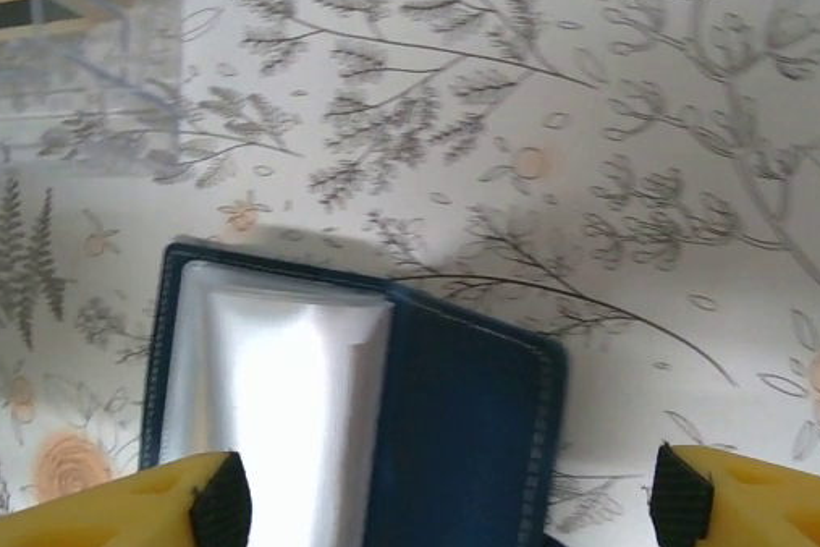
Can you see the box? Write 1 for yes and 0 for no.
1
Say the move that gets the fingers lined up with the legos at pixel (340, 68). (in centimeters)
I can't find the legos in this picture.
The gripper needs to line up with the card holder at pixel (456, 449); what side-to-side move does that take? (in centimeters)
Something like 0.3 cm right.
